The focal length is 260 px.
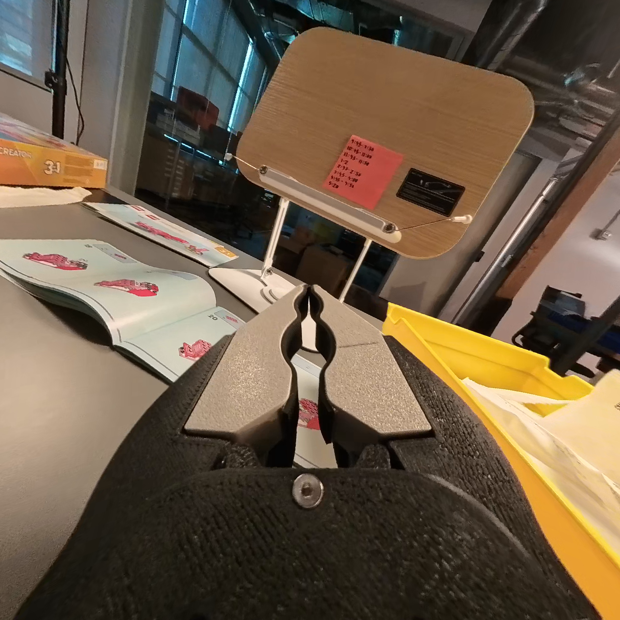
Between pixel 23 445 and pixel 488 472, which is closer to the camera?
pixel 488 472

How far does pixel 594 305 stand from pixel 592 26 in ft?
11.343

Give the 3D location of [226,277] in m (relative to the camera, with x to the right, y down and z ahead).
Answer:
(-0.129, -0.050, 0.404)

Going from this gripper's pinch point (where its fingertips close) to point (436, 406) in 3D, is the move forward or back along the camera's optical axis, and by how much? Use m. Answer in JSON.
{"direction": "back", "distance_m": 0.083}

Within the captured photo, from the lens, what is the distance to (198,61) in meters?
3.668

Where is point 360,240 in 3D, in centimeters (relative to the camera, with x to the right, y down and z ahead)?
(79.3, -108.0, 405.6)

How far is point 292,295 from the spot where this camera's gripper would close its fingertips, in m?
0.033

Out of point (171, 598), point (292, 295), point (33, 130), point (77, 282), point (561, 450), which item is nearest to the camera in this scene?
point (171, 598)

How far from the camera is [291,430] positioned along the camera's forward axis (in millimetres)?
196

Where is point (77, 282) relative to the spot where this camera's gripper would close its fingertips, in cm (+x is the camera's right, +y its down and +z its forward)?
(-20.2, -1.0, 7.3)

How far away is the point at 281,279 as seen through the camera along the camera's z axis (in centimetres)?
50.1

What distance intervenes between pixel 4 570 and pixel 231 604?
0.404 ft

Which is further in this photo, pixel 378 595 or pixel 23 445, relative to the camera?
pixel 23 445

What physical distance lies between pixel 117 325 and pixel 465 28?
3.104 metres

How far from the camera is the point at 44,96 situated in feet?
7.820

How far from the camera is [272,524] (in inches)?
1.80

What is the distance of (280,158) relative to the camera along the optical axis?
14.59 inches

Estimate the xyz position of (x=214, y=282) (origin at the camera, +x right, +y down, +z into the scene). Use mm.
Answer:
(-139, -40, 378)

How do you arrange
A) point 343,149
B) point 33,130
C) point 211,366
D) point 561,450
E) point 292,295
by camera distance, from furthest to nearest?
point 33,130, point 343,149, point 561,450, point 292,295, point 211,366

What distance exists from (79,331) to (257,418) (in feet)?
0.690

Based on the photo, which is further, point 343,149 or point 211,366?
point 343,149

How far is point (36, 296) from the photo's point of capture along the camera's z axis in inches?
8.33

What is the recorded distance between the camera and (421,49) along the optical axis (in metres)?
2.945

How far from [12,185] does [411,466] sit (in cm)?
59.7

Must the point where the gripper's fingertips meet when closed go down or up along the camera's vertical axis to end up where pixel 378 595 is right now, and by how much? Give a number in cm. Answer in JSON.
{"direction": "down", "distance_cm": 5.6}

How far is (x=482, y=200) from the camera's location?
0.305 m

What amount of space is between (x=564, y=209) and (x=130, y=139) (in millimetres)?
4306
